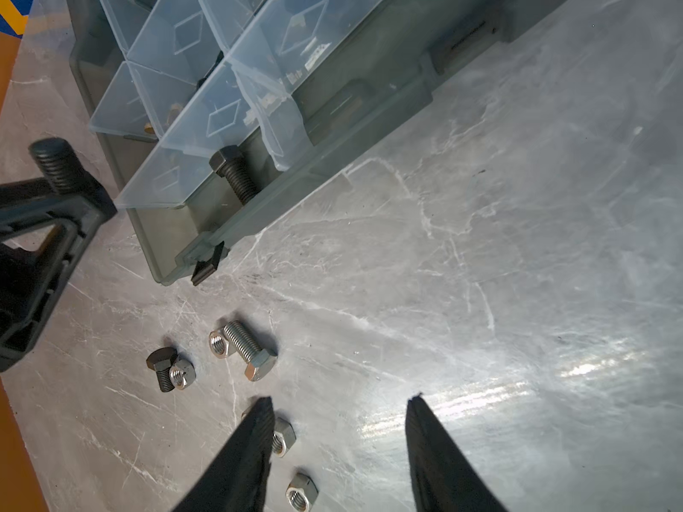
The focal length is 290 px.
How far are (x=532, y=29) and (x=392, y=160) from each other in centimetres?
8.8

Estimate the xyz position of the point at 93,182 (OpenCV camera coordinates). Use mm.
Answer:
(-139, -39, 160)

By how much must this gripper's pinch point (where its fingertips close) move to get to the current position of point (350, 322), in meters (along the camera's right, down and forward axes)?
(0.006, -0.004, 0.112)

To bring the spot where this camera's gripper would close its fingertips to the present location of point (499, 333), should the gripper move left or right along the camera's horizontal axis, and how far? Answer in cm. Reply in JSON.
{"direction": "right", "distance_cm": 9.0}

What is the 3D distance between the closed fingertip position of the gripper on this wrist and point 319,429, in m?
0.16

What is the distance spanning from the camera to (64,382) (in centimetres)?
46.3

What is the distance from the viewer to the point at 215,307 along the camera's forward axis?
0.897ft

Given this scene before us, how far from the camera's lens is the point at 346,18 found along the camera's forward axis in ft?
0.53

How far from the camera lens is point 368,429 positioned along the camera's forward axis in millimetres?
214

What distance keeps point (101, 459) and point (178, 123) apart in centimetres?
52.0

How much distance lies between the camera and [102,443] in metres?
0.43

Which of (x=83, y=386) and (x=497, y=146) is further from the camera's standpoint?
(x=83, y=386)

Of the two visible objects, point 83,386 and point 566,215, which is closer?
point 566,215

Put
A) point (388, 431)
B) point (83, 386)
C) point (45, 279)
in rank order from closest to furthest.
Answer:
point (45, 279) < point (388, 431) < point (83, 386)

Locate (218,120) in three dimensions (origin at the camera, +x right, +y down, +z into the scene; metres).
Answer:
(-0.081, -0.083, 0.187)

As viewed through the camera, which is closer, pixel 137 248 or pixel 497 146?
pixel 497 146

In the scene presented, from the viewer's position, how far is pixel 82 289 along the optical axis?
392mm

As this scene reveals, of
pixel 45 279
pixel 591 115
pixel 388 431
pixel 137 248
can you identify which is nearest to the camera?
pixel 591 115

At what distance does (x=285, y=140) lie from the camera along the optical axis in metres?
0.16

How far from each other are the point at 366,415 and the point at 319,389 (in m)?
0.04

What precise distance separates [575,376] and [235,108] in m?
0.24

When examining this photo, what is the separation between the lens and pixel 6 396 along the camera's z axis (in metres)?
0.61

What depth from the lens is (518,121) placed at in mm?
147

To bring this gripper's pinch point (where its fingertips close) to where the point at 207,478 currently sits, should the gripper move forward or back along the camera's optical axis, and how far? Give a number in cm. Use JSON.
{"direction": "back", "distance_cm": 3.2}

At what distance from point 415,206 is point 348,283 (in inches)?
2.67

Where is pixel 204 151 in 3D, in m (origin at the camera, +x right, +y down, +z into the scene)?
(-0.100, -0.071, 0.209)

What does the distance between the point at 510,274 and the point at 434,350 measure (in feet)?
0.20
